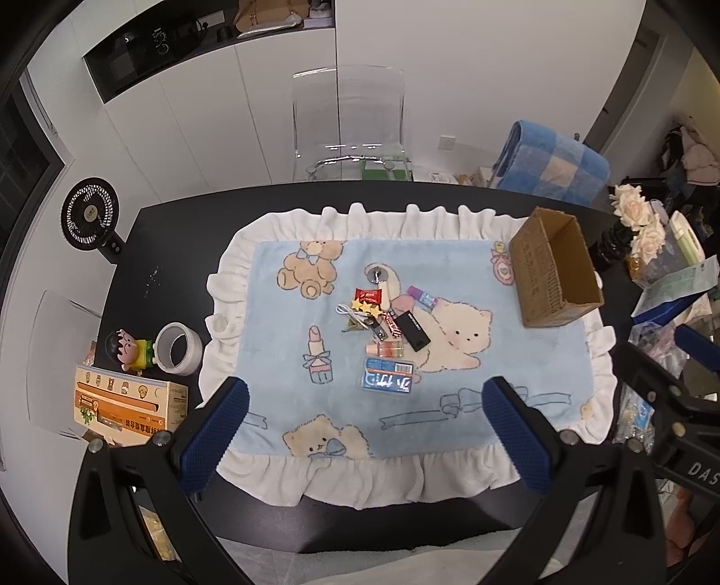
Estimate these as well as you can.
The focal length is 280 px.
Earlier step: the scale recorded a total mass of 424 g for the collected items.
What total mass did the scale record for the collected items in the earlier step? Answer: The scale recorded a total mass of 424 g.
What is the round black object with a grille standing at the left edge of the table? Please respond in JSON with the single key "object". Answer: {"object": "fan"}
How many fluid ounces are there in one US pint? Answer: 16 fluid ounces
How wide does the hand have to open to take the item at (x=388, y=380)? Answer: 51 millimeters
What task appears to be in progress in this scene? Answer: The robot appears to be preparing to sort or pick up the small items piled in the middle of the table.
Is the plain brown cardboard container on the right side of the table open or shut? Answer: The cardboard container is open.
